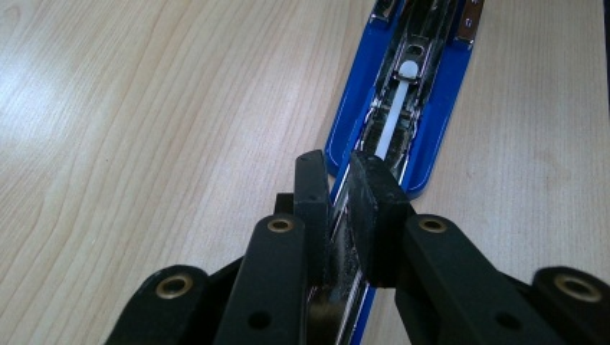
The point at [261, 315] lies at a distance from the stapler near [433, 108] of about 5.0 inches.
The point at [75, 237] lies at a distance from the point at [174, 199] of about 1.9 inches.
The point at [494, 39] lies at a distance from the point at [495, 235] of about 4.4 inches.
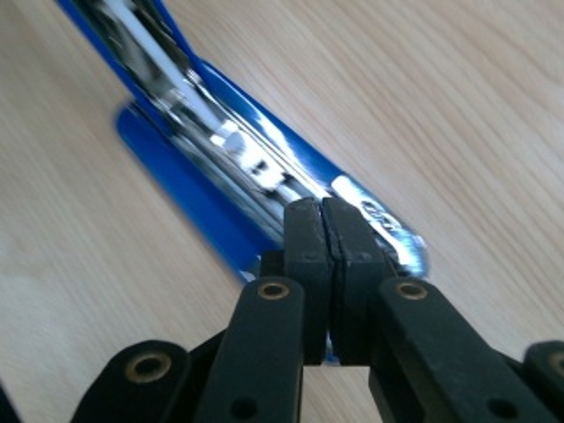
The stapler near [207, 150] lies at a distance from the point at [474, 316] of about 4.6 inches.
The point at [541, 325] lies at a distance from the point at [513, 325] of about 0.4 inches.
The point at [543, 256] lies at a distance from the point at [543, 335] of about 1.2 inches.
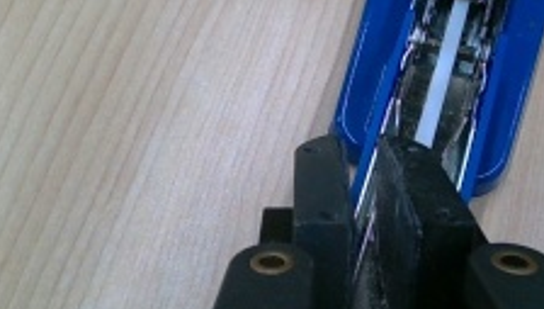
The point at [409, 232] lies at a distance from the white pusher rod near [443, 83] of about 2.2 inches.
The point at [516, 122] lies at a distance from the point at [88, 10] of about 5.4 inches.
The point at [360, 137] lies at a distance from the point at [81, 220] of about 3.2 inches.
